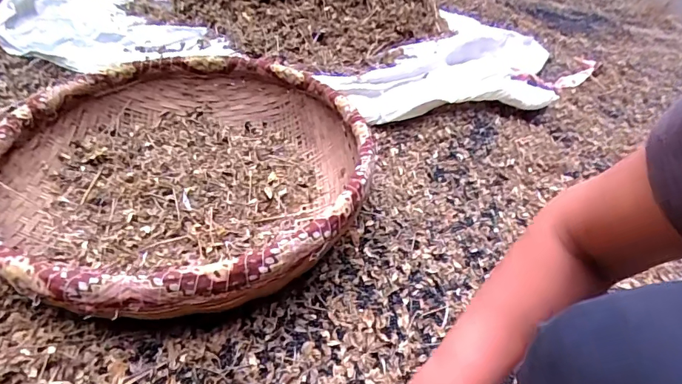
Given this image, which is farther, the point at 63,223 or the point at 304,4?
the point at 304,4

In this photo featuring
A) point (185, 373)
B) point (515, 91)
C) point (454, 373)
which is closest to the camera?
point (454, 373)

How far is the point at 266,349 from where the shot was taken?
53.3 centimetres

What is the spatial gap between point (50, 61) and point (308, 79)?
2.296 feet

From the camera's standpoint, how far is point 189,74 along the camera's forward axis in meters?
0.846

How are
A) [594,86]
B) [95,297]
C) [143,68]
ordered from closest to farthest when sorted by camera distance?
[95,297] < [143,68] < [594,86]

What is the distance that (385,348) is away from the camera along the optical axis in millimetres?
570

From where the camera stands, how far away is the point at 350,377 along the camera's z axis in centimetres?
53.0

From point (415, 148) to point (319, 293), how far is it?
0.423 m

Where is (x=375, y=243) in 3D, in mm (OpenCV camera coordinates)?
(54, 82, 693)

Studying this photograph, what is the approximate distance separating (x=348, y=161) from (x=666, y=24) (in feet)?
7.005

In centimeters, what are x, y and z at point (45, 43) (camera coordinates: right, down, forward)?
(-74.8, -37.6, 105.9)

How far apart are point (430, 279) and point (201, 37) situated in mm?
839

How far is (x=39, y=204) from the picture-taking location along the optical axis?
2.119ft

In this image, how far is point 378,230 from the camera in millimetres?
710

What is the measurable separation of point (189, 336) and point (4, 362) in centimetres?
19.2

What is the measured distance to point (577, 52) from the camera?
1.627 m

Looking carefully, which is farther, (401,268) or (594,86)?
(594,86)

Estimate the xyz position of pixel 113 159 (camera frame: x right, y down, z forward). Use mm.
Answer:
(-401, -58, 745)

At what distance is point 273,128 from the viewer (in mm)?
853

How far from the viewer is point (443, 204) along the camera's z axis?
0.809m

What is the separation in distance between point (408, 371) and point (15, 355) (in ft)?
1.469
